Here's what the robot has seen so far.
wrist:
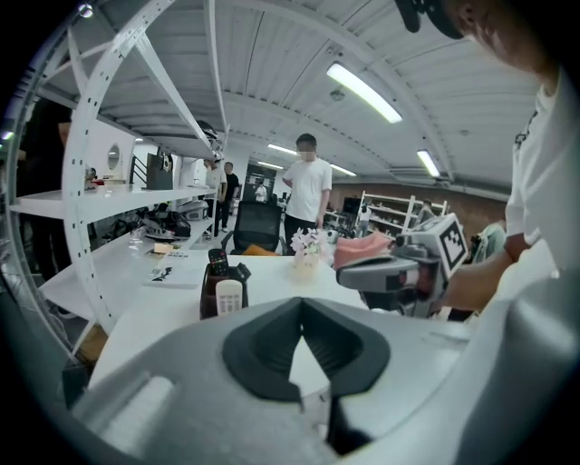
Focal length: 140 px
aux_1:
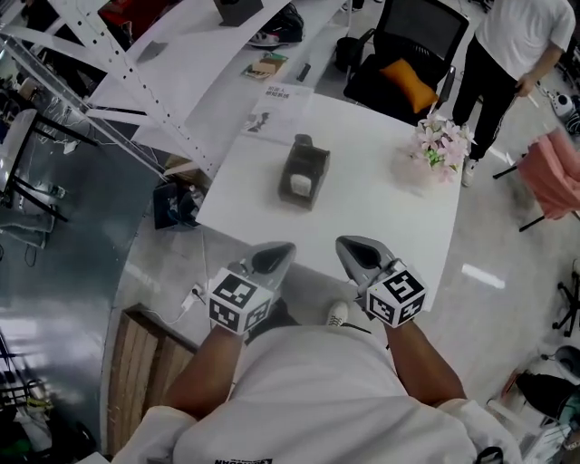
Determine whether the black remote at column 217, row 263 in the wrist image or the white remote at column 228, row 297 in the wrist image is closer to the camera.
The white remote
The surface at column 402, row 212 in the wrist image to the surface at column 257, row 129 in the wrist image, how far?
About 502 centimeters
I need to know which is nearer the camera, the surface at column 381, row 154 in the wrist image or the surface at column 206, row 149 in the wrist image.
The surface at column 206, row 149 in the wrist image
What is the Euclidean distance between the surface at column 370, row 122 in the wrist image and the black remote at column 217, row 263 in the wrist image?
About 323 centimeters
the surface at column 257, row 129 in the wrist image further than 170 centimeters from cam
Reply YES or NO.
YES
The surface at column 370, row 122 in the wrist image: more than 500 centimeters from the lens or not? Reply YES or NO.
NO
